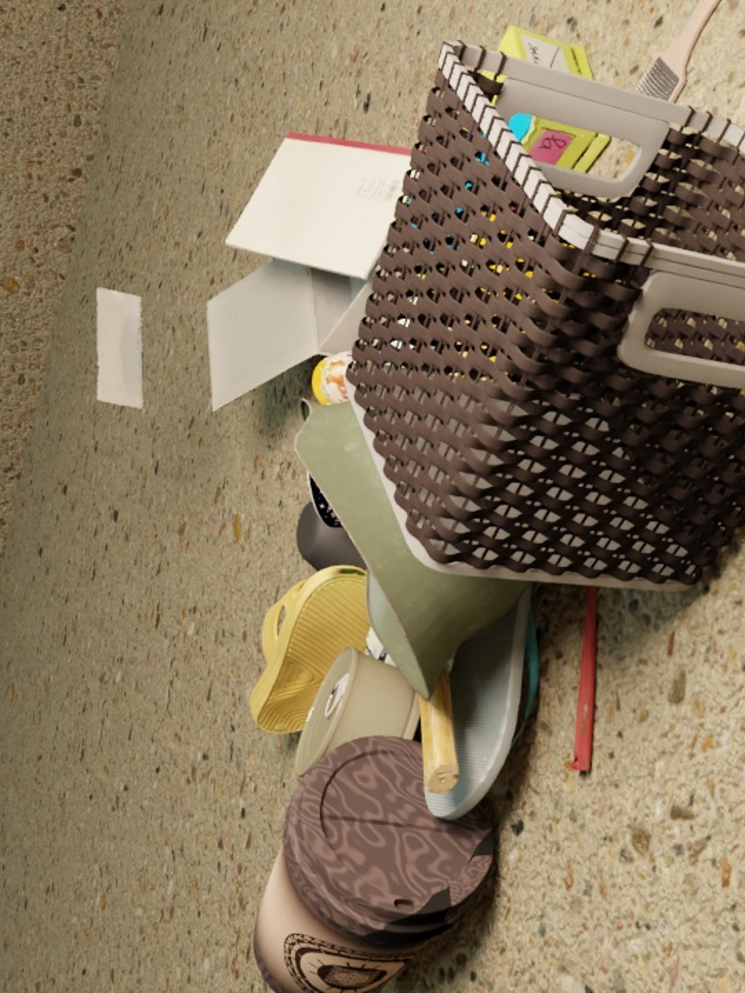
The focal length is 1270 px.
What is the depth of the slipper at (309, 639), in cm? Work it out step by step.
Edge pixels: (362, 570), (251, 715)
Real size across the view ≈ 18.9 cm
Apparent size = √((362 − 251)² + (715 − 570)²) = 183 px
Distance = focal length × real size / apparent size = 1270 × 18.9 / 183 = 131.2 cm
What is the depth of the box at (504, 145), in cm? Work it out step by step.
Edge pixels: (447, 43), (589, 237)
Real size across the view ≈ 21.5 cm
Apparent size = √((589 − 447)² + (237 − 43)²) = 240 px
Distance = focal length × real size / apparent size = 1270 × 21.5 / 240 = 113.8 cm
